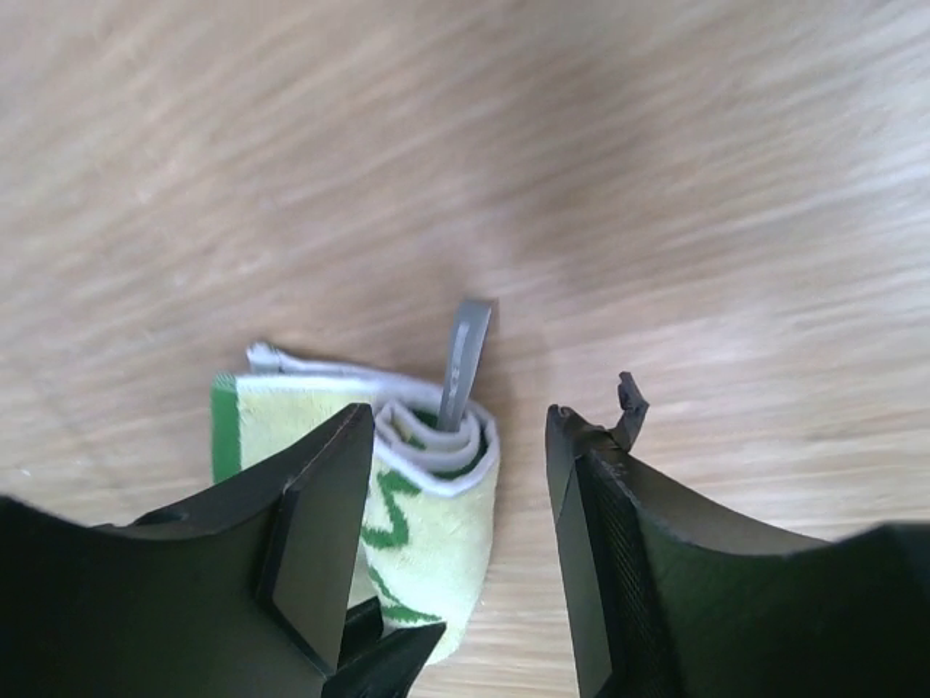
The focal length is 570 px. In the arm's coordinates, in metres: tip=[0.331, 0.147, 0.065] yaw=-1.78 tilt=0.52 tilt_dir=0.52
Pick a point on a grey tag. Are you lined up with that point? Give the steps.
Grey tag: pixel (472, 316)
Spot straight below the gripper: (516, 328)
Gap right in the picture ≈ -0.015 m
Gap up in the picture ≈ 0.003 m
Picture right, in the arm's axes = (cos(yaw), sin(yaw)) = (cos(-1.78), sin(-1.78)) = (-0.208, -0.978)
Picture up, in the arm's axes = (-sin(yaw), cos(yaw)) = (0.978, -0.208)
Move = gap right · picture right + gap up · picture up = -0.015 · (-0.208, -0.978) + 0.003 · (0.978, -0.208) = (0.006, 0.014) m
Goal = tip + move = (0.331, 0.147) + (0.006, 0.014) = (0.337, 0.161) m
Distance to move = √(0.006² + 0.014²) = 0.015 m
Lined up (within 0.02 m)? 0.015 < 0.02, so yes
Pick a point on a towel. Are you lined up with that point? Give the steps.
Towel: pixel (427, 522)
Spot straight below the gripper: (516, 328)
Gap right in the picture ≈ -0.019 m
Gap up in the picture ≈ -0.063 m
Picture right, in the arm's axes = (cos(yaw), sin(yaw)) = (cos(-1.78), sin(-1.78)) = (-0.208, -0.978)
Picture up, in the arm's axes = (-sin(yaw), cos(yaw)) = (0.978, -0.208)
Move = gap right · picture right + gap up · picture up = -0.019 · (-0.208, -0.978) + (-0.063) · (0.978, -0.208) = (-0.058, 0.032) m
Goal = tip + move = (0.331, 0.147) + (-0.058, 0.032) = (0.273, 0.179) m
Distance to move = √((-0.058)² + 0.032²) = 0.066 m
Lined up (within 0.02 m)? 0.066 ≥ 0.02, so no
